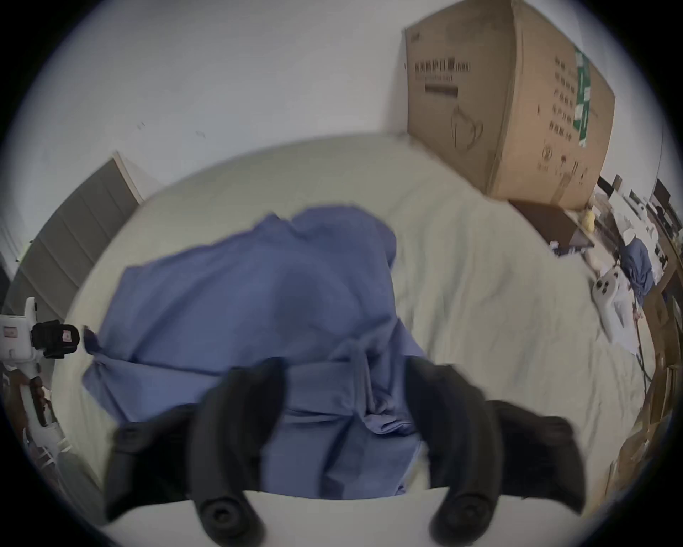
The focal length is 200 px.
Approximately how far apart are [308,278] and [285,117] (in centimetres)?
80.9

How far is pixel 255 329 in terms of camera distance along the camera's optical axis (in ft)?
0.708

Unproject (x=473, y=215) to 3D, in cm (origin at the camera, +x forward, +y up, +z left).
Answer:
(30.7, 10.6, -24.0)

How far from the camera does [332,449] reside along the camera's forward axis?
133 mm

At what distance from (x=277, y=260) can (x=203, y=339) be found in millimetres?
140

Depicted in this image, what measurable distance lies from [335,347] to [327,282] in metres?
0.070

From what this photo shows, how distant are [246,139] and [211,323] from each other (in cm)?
85.8

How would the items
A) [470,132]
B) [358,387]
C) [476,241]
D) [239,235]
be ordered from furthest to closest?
[470,132]
[239,235]
[476,241]
[358,387]

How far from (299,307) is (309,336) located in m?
0.037

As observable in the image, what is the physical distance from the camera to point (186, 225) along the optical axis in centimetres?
39.2

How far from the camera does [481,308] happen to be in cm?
19.8

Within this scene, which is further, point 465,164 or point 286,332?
point 465,164

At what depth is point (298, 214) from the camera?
276 millimetres

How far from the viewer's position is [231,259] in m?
0.269

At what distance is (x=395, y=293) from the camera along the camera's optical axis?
0.738 ft

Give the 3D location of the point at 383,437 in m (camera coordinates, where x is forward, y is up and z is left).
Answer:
(0.131, -0.136, -0.035)

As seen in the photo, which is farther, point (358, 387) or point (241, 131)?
point (241, 131)

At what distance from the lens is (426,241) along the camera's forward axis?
272 millimetres

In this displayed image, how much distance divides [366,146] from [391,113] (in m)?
0.315

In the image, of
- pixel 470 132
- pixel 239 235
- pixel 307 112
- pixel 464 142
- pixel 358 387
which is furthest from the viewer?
pixel 307 112

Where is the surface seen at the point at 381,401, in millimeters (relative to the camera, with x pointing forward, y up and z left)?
(149, -109, -34)

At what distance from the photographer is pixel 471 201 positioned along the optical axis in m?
0.336

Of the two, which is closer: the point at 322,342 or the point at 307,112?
the point at 322,342
